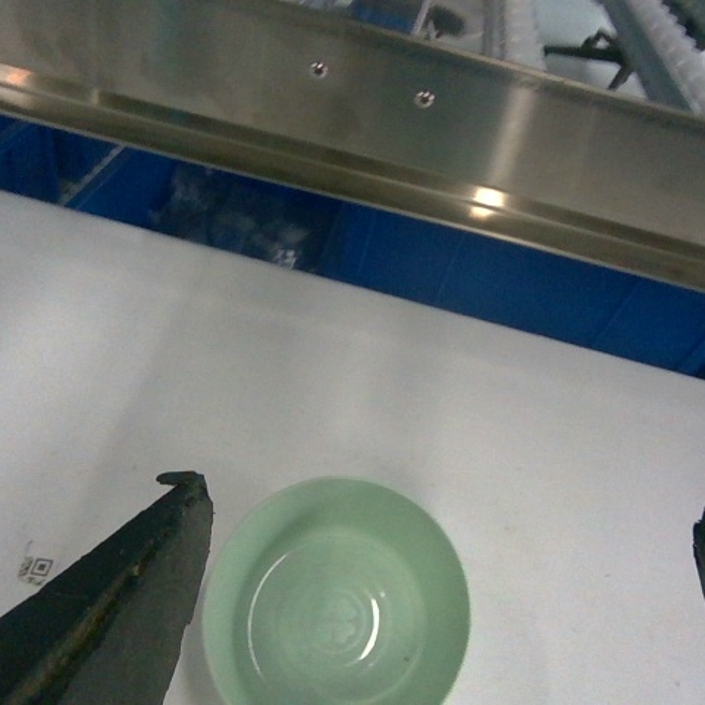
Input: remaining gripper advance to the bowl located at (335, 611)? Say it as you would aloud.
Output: twelve centimetres
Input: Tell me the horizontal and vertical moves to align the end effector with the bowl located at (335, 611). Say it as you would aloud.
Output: five centimetres left; nineteen centimetres down
